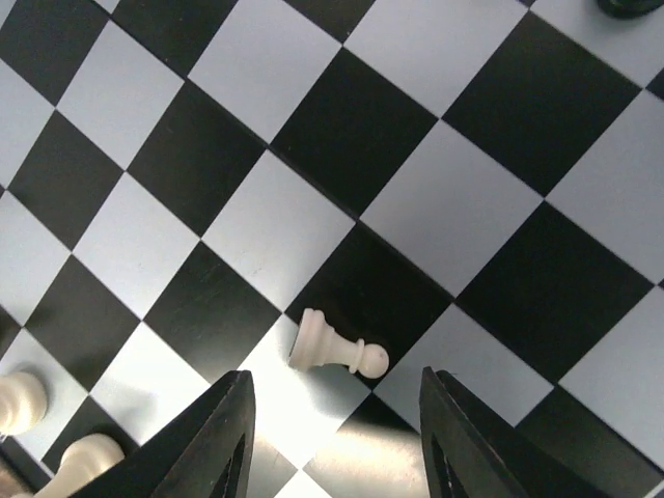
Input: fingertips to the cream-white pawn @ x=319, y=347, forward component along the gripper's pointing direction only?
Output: Approx. 0.9 cm.
